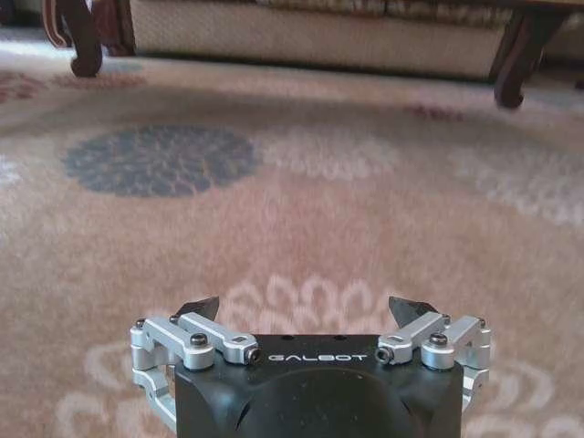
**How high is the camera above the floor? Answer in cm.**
27.4 centimeters

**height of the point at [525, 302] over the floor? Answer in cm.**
0.0 centimeters

